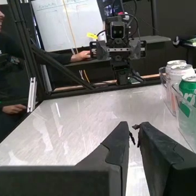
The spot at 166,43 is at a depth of 4.3 ft.
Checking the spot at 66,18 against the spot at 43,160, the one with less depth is the spot at 43,160.
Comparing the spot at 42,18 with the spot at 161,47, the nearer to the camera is the spot at 161,47.
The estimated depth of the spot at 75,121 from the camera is 1.7 ft.
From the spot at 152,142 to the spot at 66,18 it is 11.4 ft.
